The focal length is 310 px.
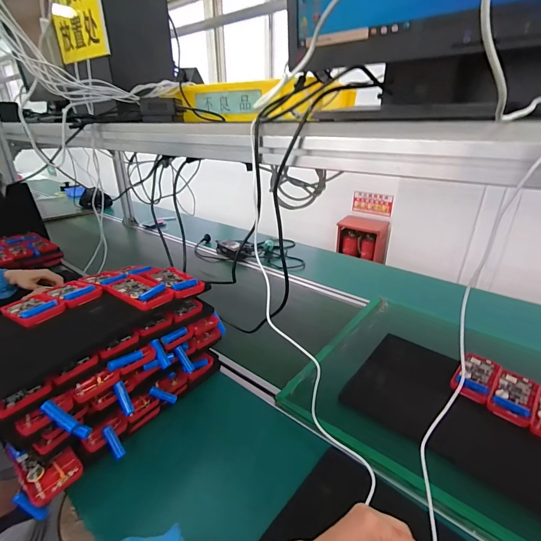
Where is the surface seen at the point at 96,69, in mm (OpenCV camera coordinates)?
(-397, -460, 714)

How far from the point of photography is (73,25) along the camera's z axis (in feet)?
1.927

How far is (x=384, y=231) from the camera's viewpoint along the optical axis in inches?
87.88

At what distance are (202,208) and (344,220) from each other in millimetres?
1369

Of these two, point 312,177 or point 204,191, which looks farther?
point 204,191

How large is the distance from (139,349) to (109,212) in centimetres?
179.4

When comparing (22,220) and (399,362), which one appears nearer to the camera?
(399,362)

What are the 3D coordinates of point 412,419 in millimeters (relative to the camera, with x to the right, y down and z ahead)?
(247, 261, 544)

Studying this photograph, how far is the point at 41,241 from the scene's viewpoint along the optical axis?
3.765 ft

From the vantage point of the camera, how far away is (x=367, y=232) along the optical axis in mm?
2351

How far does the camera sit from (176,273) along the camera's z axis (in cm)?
63.4

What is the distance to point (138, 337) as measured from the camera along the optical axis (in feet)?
1.660

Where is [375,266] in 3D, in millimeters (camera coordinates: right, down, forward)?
(732, -27, 2182)

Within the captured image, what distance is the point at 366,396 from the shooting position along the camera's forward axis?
1.921 ft

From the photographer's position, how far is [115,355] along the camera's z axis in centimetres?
48.2

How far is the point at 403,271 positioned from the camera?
6.772ft

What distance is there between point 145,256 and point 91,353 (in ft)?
4.453

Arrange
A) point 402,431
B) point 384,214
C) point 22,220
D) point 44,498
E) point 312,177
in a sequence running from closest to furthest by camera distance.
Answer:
point 44,498 < point 402,431 < point 312,177 < point 22,220 < point 384,214

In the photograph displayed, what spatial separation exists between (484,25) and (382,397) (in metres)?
0.553

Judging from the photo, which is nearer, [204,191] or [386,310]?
[386,310]

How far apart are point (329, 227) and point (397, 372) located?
189.6cm

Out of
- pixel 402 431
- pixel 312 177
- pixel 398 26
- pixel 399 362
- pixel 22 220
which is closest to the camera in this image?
pixel 398 26

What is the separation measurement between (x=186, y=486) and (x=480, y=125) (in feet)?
2.096
